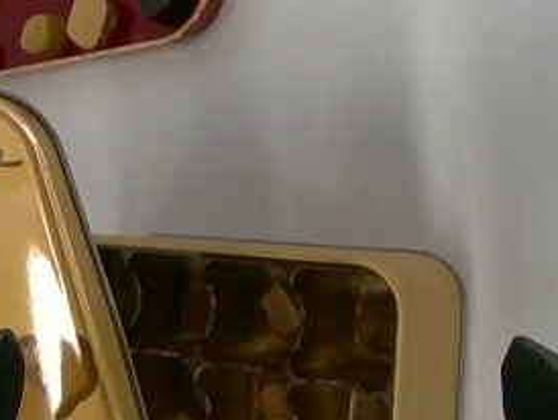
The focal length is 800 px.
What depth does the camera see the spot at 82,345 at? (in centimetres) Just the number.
18
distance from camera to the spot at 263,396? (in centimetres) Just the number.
32
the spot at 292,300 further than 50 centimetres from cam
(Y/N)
N
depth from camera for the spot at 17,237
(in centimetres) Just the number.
18
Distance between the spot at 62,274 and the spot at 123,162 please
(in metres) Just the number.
0.24
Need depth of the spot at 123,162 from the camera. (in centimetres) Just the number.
41
